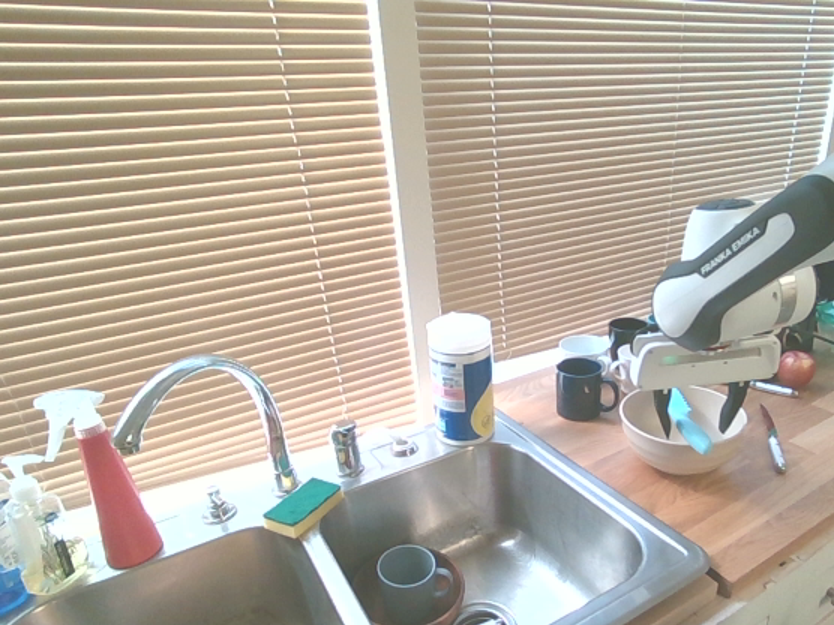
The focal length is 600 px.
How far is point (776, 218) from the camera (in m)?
0.51
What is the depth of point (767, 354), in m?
0.81
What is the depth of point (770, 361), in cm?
81.1
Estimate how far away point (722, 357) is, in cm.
80.9
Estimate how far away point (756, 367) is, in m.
0.82
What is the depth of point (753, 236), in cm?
53.1
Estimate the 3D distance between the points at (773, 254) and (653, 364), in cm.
30.8
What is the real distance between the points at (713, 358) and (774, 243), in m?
0.32
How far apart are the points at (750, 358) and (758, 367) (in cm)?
2.0
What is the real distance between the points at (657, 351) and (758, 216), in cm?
29.5
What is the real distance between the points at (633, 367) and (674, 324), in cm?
18.8
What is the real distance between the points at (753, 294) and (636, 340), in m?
0.25
